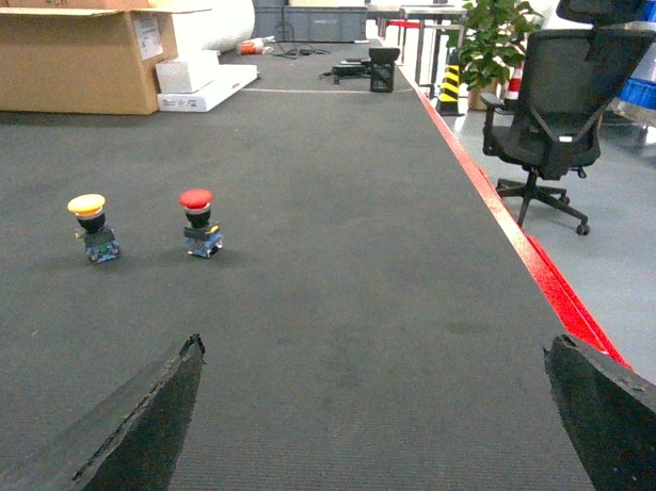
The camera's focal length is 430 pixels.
Give me the range from the camera to point (260, 118). -> 111.8 centimeters
Give me the range from the camera to point (306, 291). -> 47.5 centimeters
Give me the range from the camera to point (482, 269). -> 51.8 centimeters
Give me the range from the camera to point (266, 203). -> 68.1 centimeters
Give me the range from the camera to point (500, 479). -> 29.3 centimeters
